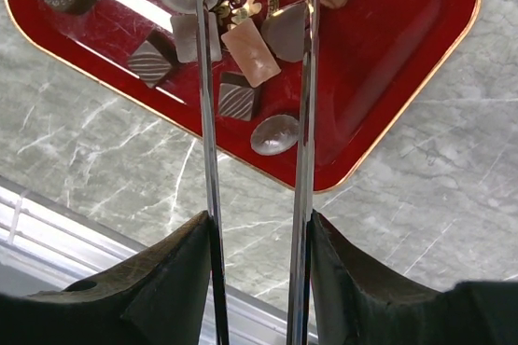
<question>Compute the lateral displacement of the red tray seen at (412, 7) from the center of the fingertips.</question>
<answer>86 millimetres to the right</answer>
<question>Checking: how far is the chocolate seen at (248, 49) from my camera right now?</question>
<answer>approx. 216 millimetres</answer>
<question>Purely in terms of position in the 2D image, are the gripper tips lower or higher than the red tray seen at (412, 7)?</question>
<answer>lower</answer>
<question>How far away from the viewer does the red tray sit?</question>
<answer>approx. 213 millimetres</answer>
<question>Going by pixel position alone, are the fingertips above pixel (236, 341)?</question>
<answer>yes</answer>
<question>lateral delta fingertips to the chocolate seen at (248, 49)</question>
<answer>10 millimetres to the left</answer>
